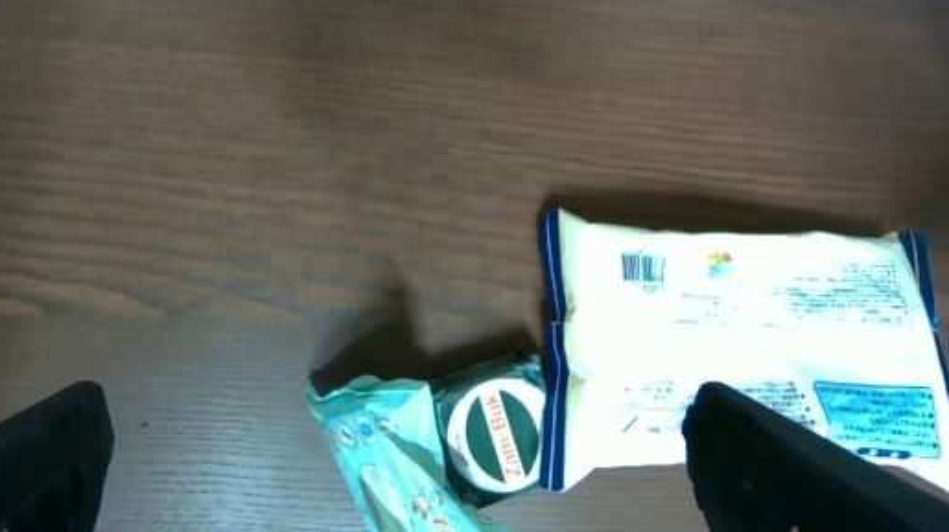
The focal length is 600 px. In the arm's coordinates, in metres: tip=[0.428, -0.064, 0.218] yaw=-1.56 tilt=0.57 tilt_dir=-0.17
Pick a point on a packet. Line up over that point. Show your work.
Packet: pixel (791, 317)
Spot straight below the gripper: (341, 316)
Offset right in the picture ≈ 0.226 m
Offset up in the picture ≈ 0.002 m
Picture right, in the arm's axes = (cos(yaw), sin(yaw)) = (cos(-1.56), sin(-1.56)) = (0.011, -1.000)
Picture up, in the arm's axes = (-sin(yaw), cos(yaw)) = (1.000, 0.011)
Move = offset right * picture right + offset up * picture up = 0.226 * (0.011, -1.000) + 0.002 * (1.000, 0.011) = (0.004, -0.226) m
Goal = tip + move = (0.428, -0.064) + (0.004, -0.226) = (0.432, -0.290) m
Distance to move = sqrt(0.004^2 + (-0.226)^2) = 0.226 m
Lined up before the move (within 0.02 m)? 0.226 >= 0.02, so no
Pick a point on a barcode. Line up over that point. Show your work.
Barcode: pixel (640, 264)
Spot straight below the gripper: (341, 316)
Offset right in the picture ≈ 0.136 m
Offset up in the picture ≈ 0.028 m
Picture right, in the arm's axes = (cos(yaw), sin(yaw)) = (cos(-1.56), sin(-1.56)) = (0.011, -1.000)
Picture up, in the arm's axes = (-sin(yaw), cos(yaw)) = (1.000, 0.011)
Move = offset right * picture right + offset up * picture up = 0.136 * (0.011, -1.000) + 0.028 * (1.000, 0.011) = (0.029, -0.136) m
Goal = tip + move = (0.428, -0.064) + (0.029, -0.136) = (0.457, -0.200) m
Distance to move = sqrt(0.029^2 + (-0.136)^2) = 0.139 m
Lined up before the move (within 0.02 m)? 0.139 >= 0.02, so no
